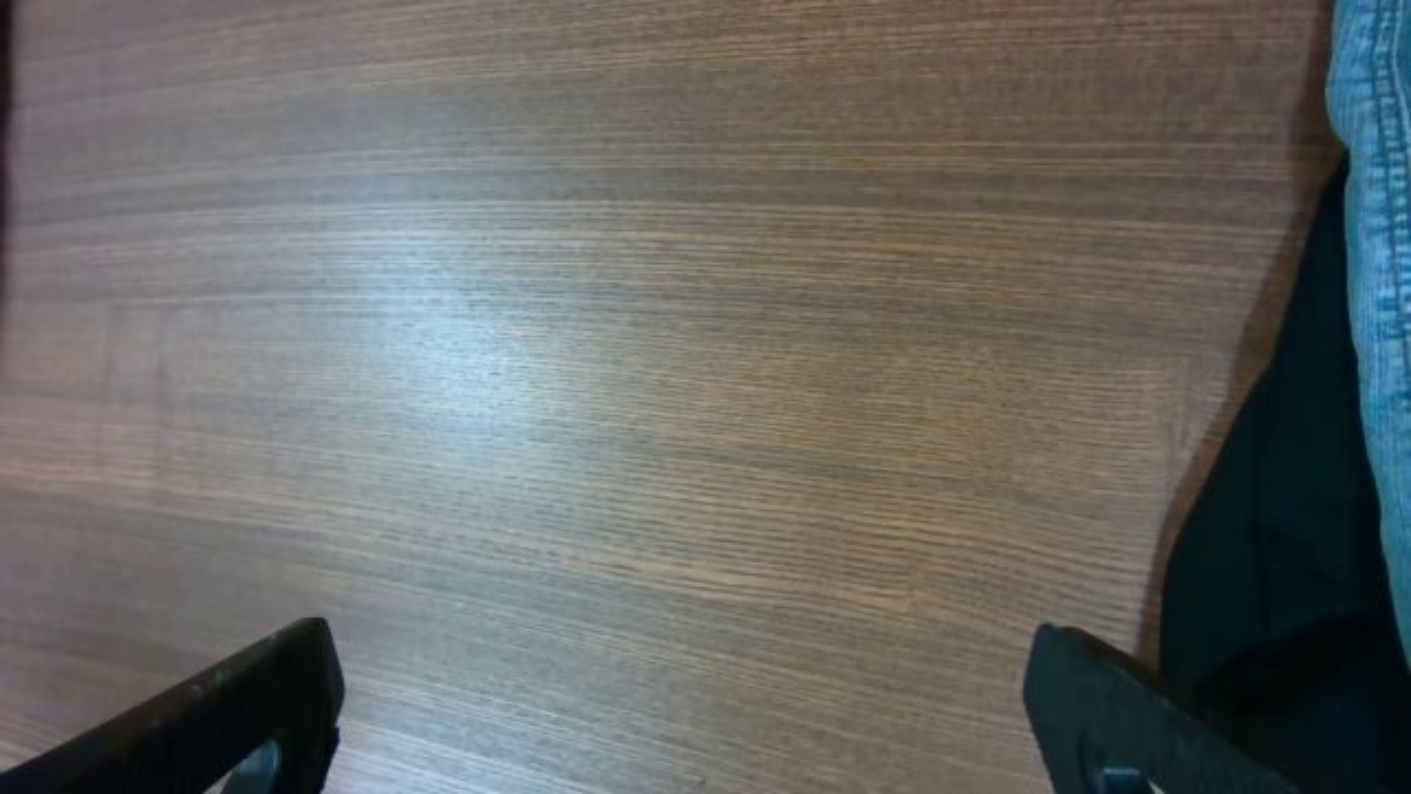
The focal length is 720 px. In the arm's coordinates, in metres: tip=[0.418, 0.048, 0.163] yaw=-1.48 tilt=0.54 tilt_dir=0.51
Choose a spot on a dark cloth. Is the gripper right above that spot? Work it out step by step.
Dark cloth: pixel (1282, 642)
Where the gripper would land: (814, 520)
Offset right in the image ≈ 0.138 m
Offset up in the image ≈ -0.030 m
Image right, in the arm's axes = (cos(yaw), sin(yaw)) = (cos(-1.48), sin(-1.48)) = (0.091, -0.996)
Image up, in the arm's axes = (-sin(yaw), cos(yaw)) = (0.996, 0.091)
Move = offset right × image right + offset up × image up = 0.138 × (0.091, -0.996) + (-0.030) × (0.996, 0.091) = (-0.017, -0.140) m
Target = tip + move = (0.418, 0.048) + (-0.017, -0.140) = (0.401, -0.092) m
Distance to move = √((-0.017)² + (-0.140)²) = 0.141 m
Lined up (within 0.02 m)? 0.141 ≥ 0.02, so no
